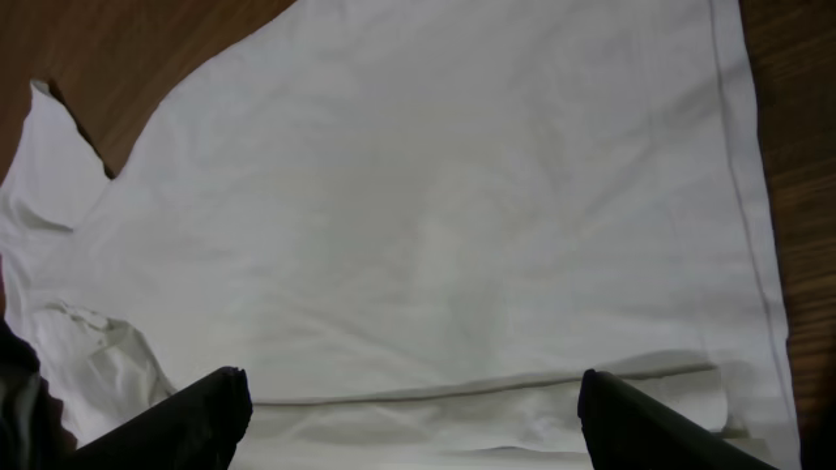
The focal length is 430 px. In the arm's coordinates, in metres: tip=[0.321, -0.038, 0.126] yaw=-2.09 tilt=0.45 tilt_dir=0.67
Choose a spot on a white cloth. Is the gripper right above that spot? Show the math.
White cloth: pixel (431, 204)
Spot straight below the gripper: (525, 238)
Gap right in the image: about -0.052 m
Gap up in the image: about 0.013 m
Image right, in the arm's axes = (cos(yaw), sin(yaw)) = (cos(-2.09), sin(-2.09)) = (-0.496, -0.868)
Image up, in the arm's axes = (-sin(yaw), cos(yaw)) = (0.868, -0.496)
Move = gap right * image right + gap up * image up = -0.052 * (-0.496, -0.868) + 0.013 * (0.868, -0.496) = (0.037, 0.039) m
New position = tip + move = (0.321, -0.038) + (0.037, 0.039) = (0.358, 0.001) m
Distance to move = sqrt(0.037^2 + 0.039^2) = 0.054 m
Lined up (within 0.02 m)? 0.054 >= 0.02, so no
